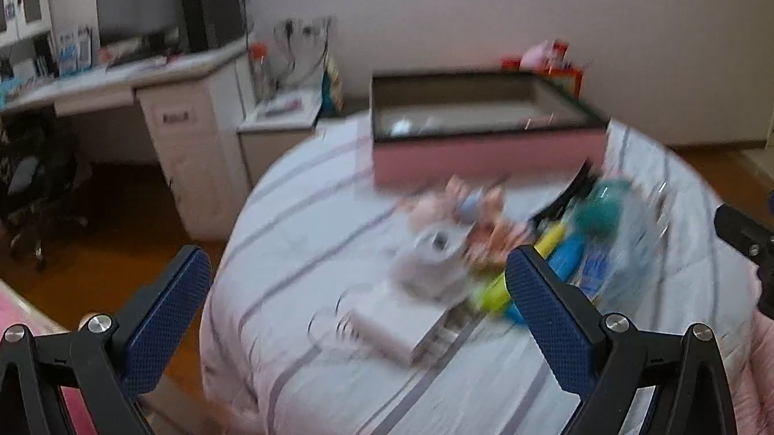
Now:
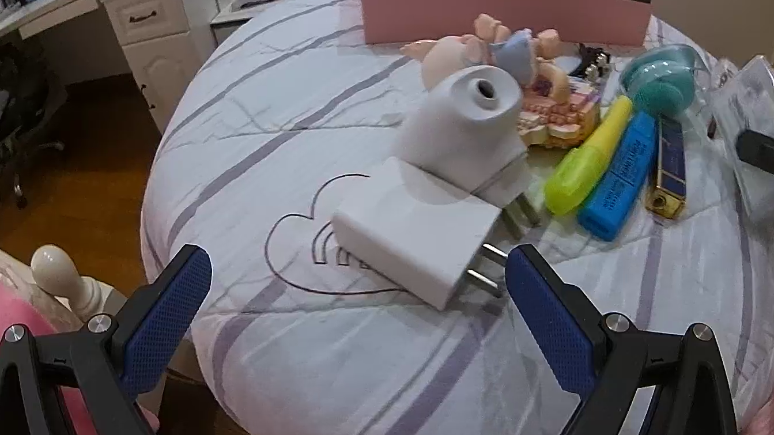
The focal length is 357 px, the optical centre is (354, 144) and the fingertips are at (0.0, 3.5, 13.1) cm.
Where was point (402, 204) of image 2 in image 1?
[390, 304]
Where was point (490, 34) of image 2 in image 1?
[455, 194]
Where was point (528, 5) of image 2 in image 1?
[497, 154]
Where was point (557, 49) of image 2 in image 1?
[499, 203]
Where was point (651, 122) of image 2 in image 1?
[581, 239]
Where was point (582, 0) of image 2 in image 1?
[543, 143]
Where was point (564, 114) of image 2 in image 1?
[503, 244]
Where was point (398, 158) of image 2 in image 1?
[389, 278]
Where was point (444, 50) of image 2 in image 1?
[422, 210]
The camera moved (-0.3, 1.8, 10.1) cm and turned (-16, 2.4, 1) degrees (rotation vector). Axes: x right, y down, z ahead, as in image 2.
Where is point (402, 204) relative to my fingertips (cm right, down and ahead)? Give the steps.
Match in image 1: (390, 304)
Lens distortion: too large to triangulate
Estimated depth ≈ 12.0 cm
Right of the camera = (x - centre x) · depth / focal length = (402 - 354) · 12.0 / 357 = 1.6 cm
Down from the camera = (y - centre y) · depth / focal length = (204 - 144) · 12.0 / 357 = 2.0 cm
Offset = (right, down, depth) - fingertips = (1.6, 2.0, 12.0) - (0.0, 3.5, 13.1) = (1.6, -1.5, -1.1) cm
Between the fingers? maybe
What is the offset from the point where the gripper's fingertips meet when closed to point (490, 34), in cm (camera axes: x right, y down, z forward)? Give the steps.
Match in image 1: (455, 194)
Lens distortion: too large to triangulate
Estimated depth ≈ 16.5 cm
Right of the camera ≈ 6.9 cm
Down from the camera ≈ -5.6 cm
Offset = (right, down, depth) - fingertips = (6.9, -5.6, 16.5) - (0.0, 3.5, 13.1) = (6.9, -9.1, 3.4) cm
Between the fingers? no
